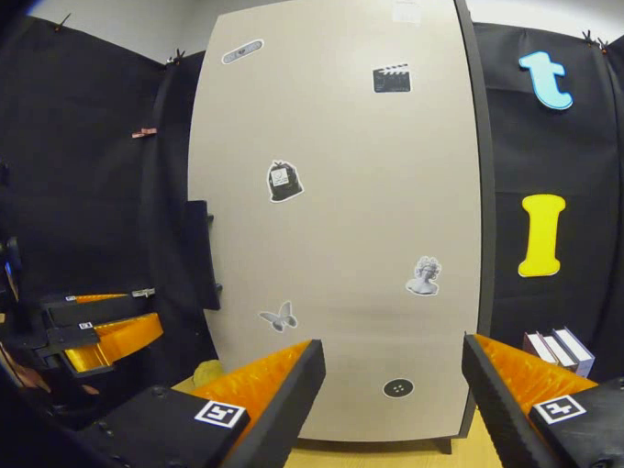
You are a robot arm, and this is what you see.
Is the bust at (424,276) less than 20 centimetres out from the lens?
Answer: No.
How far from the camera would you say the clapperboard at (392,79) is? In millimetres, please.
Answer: 295
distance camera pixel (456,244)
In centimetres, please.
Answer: 30.1
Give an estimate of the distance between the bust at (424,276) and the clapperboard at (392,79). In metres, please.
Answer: 0.270
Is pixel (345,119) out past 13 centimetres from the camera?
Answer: Yes.
